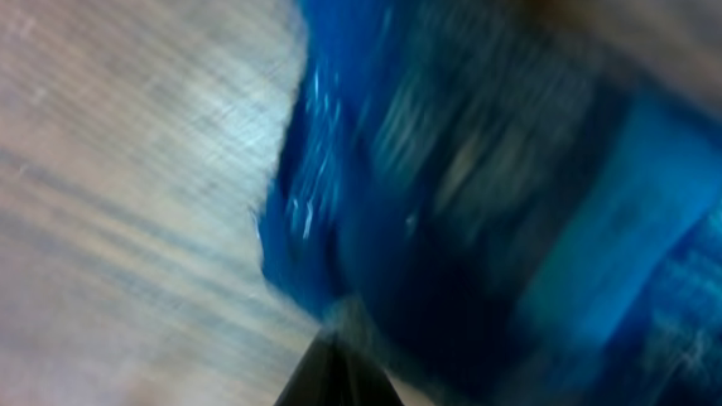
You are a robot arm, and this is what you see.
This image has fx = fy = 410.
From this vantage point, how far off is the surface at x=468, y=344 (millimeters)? Estimated at 88 mm.
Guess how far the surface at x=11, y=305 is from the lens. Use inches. Somewhere near 4.9 in.
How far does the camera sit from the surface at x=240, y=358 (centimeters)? Roughly 11.2 cm.
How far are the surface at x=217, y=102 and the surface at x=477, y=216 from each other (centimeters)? Around 4.8 cm.
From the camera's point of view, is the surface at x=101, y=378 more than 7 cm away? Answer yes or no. Yes
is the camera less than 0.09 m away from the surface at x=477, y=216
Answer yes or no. Yes
